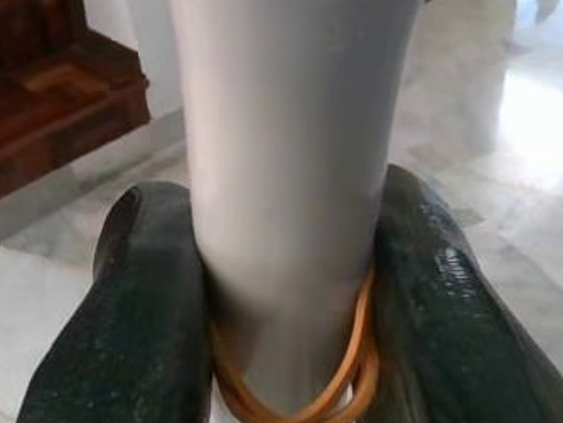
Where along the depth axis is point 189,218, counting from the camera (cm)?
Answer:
8
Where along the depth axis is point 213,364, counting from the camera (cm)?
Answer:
7
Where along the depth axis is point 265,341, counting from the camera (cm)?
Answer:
8
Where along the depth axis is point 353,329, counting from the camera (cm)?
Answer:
8
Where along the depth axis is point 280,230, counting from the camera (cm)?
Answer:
7
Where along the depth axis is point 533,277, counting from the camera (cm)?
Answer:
113
